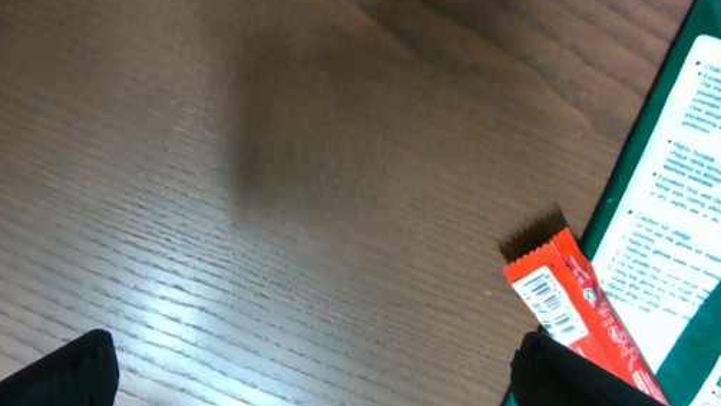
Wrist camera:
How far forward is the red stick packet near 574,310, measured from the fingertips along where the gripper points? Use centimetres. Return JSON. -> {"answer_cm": 7.8}
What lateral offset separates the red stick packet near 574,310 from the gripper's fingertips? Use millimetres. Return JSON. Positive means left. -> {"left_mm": -107}
